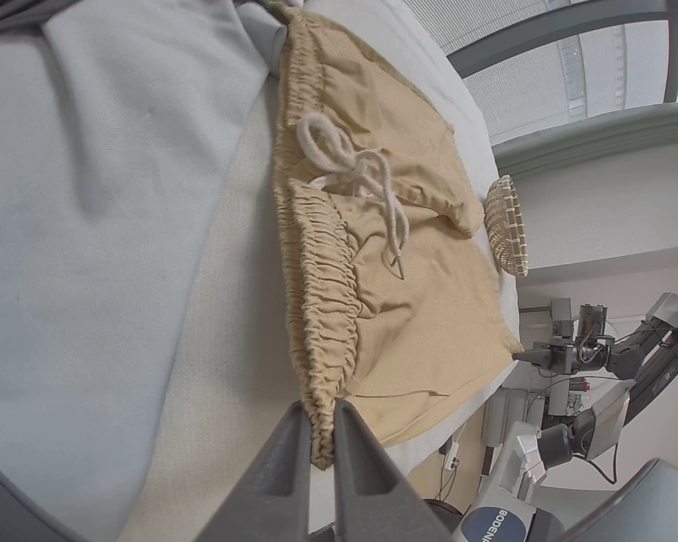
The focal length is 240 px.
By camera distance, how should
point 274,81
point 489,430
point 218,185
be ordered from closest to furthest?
point 218,185 → point 274,81 → point 489,430

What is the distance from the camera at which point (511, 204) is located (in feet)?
1.623

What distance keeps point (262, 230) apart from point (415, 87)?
40.0 cm

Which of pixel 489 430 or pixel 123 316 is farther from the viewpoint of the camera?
pixel 489 430

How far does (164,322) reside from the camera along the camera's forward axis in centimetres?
8.8

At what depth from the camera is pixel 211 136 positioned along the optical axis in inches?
4.47

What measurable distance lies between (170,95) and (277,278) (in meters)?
0.120

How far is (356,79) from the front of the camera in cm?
18.1

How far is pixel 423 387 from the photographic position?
8.39 inches

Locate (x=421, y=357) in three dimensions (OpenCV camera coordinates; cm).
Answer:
(8.1, 8.4, 22.5)

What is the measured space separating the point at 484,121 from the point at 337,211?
1678 mm

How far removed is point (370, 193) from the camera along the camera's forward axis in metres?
0.163

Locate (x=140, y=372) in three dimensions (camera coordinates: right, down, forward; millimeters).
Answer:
(-78, 40, 73)

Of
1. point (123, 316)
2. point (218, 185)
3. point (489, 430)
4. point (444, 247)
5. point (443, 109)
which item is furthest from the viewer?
point (489, 430)

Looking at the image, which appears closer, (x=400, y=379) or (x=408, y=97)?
(x=400, y=379)

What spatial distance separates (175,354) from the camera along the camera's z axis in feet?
0.317

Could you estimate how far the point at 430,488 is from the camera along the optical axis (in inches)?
46.26

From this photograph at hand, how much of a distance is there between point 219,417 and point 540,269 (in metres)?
2.214

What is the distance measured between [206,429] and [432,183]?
0.303m

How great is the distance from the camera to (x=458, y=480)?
1503 mm

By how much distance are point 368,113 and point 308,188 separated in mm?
121

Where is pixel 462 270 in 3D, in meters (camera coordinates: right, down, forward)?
(0.184, -0.001, 0.344)

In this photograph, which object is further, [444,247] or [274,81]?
[444,247]
